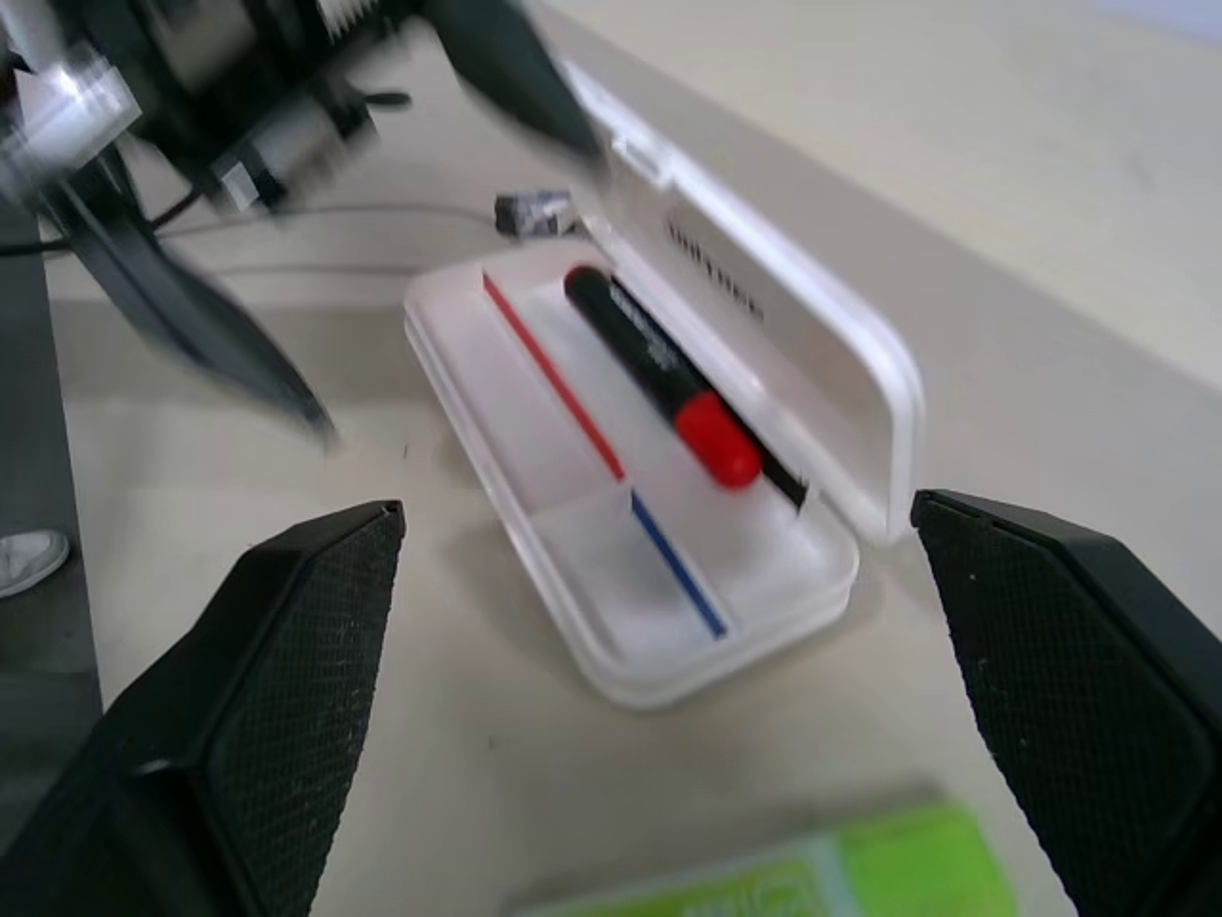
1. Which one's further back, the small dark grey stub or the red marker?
small dark grey stub
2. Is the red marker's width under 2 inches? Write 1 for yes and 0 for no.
1
